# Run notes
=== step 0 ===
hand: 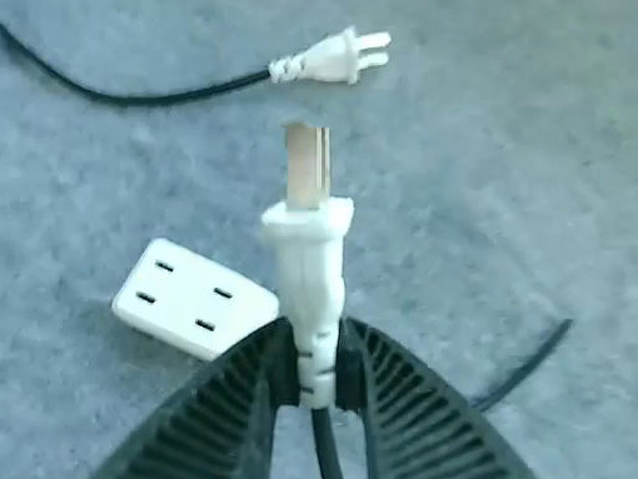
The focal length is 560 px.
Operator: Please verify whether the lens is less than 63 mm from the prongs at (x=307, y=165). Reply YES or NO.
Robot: NO.
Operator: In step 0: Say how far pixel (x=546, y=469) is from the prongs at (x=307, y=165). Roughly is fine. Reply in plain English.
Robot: The straight-line distance between pixel (x=546, y=469) and the prongs at (x=307, y=165) is 150 mm.
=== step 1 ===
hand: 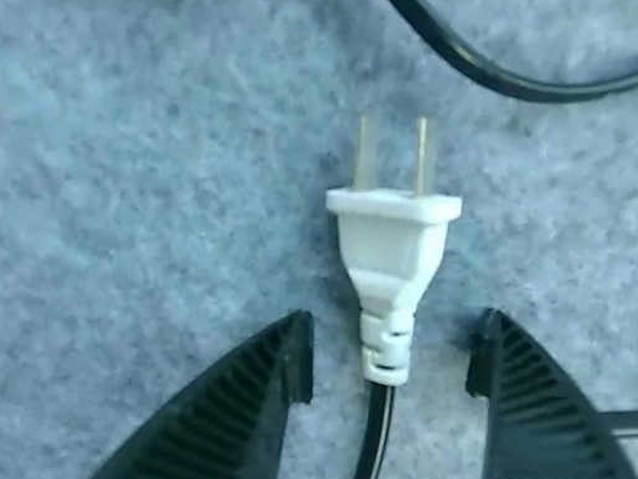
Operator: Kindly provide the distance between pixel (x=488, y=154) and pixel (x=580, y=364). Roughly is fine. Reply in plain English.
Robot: A string stretched from pixel (x=488, y=154) to pixel (x=580, y=364) would measure 53 mm.
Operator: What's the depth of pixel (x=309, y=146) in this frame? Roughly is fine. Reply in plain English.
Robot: In this image, the depth of pixel (x=309, y=146) is roughly 120 mm.
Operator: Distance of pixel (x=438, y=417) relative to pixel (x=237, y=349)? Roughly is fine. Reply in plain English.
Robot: Between pixel (x=237, y=349) and pixel (x=438, y=417), the distance is 51 mm.
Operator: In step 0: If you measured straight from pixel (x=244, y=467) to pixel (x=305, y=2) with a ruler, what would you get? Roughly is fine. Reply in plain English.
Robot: The estimated distance from pixel (x=305, y=2) to pixel (x=244, y=467) is 225 mm.
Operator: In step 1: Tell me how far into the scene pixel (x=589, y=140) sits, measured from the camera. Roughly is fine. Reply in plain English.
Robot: The depth at pixel (x=589, y=140) is 119 mm.
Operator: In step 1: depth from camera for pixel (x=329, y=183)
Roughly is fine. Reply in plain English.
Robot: The distance between the lens and pixel (x=329, y=183) is 121 mm.
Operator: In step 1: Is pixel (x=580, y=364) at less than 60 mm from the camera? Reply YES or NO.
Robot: NO.
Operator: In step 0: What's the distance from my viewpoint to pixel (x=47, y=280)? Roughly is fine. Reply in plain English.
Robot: The distance from the camera to pixel (x=47, y=280) is 209 mm.
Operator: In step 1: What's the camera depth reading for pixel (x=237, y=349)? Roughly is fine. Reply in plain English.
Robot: The distance between the camera and pixel (x=237, y=349) comes out to 110 mm.
